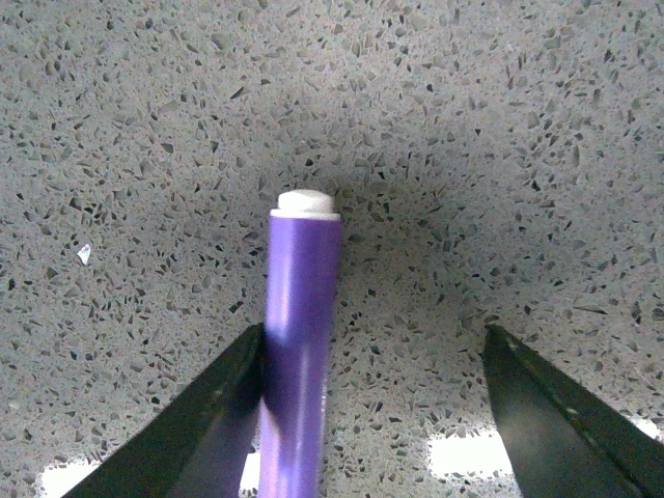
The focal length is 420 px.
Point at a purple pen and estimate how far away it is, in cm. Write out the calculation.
Position in the image: (305, 225)
Endpoints: (266, 342), (329, 346)
Span in pixels = √((329 − 266)² + (346 − 342)²) = 63 px
Physical span ≈ 1.4 cm
Depth = focal length × physical span / span in pixels = 420 × 1.4 / 63 = 9.3 cm
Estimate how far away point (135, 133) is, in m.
0.102
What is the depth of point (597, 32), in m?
0.096
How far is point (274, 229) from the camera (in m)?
0.089
